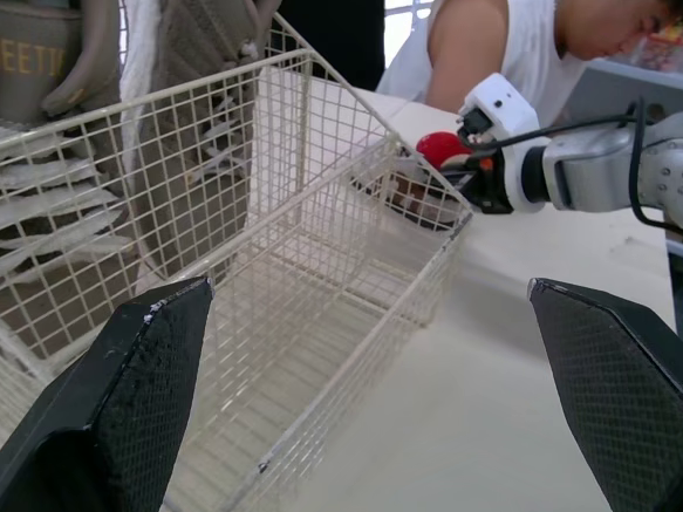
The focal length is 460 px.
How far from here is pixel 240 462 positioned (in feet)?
0.87

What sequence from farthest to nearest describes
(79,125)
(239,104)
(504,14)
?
(504,14) > (239,104) > (79,125)

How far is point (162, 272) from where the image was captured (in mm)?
294

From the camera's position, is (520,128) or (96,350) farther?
(520,128)

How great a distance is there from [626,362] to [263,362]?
0.28 meters

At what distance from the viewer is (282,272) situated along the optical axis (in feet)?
1.30

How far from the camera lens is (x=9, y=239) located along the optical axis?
195mm

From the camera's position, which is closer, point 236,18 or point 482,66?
point 236,18

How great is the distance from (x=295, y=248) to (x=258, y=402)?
0.15 meters

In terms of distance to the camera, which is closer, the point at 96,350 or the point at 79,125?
the point at 96,350

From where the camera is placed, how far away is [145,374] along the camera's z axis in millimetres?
68

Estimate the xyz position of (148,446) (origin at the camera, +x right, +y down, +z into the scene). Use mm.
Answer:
(-29, 29, 68)

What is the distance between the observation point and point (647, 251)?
1.648 feet

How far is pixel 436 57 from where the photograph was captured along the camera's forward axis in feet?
2.83

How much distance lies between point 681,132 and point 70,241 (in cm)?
36.7

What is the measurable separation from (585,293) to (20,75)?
0.645 feet

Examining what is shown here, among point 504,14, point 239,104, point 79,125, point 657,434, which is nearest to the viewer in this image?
point 657,434

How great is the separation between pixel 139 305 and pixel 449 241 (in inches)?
8.80

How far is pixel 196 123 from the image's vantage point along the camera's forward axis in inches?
10.00

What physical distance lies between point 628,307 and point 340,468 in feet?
0.76

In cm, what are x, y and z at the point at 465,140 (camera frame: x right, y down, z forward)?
(10.7, -10.0, 40.0)

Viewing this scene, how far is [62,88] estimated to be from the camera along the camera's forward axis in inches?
6.63

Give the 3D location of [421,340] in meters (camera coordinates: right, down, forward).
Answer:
(0.062, 0.065, 0.360)
